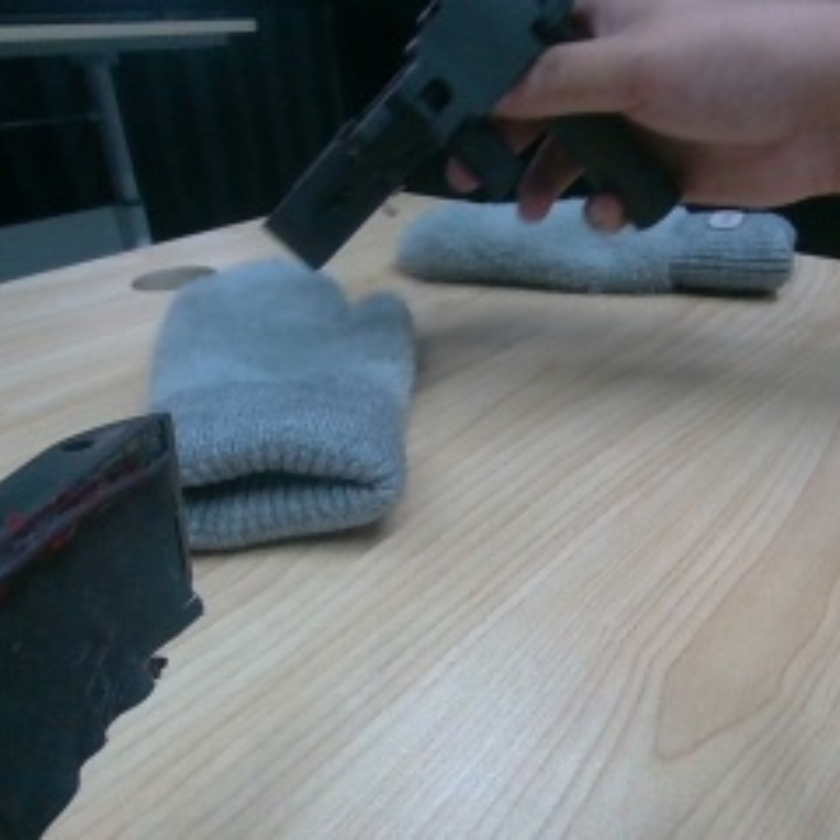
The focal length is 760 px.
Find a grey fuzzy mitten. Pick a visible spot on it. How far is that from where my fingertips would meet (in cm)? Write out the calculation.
Where the fingertips would meet: at (551, 471), depth ≈ 11.4 cm
Grey fuzzy mitten: at (726, 250), depth ≈ 38.5 cm
Ahead = object depth - fingertip depth = 38.5 - 11.4 = 27.1 cm
Right of the fingertips ≈ 11.2 cm
Down from the fingertips ≈ -9.4 cm
Straight-line distance = √(ahead² + right² + down²) = √(27.1² + 11.2² + (-9.4)²) = 30.8 cm
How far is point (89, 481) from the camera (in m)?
0.07
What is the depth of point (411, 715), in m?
0.17
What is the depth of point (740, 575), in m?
0.20
